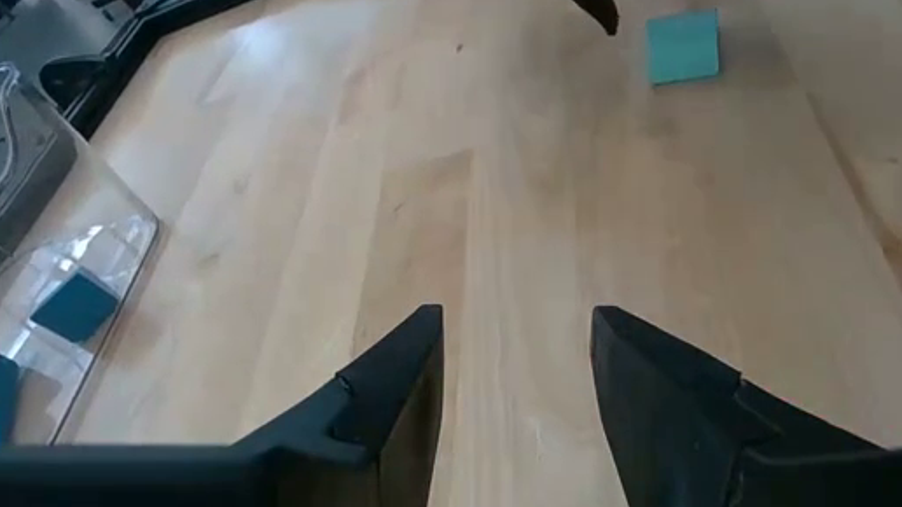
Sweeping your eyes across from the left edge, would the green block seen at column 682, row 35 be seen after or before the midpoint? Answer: after
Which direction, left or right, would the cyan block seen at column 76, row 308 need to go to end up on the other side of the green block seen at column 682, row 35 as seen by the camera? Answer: right
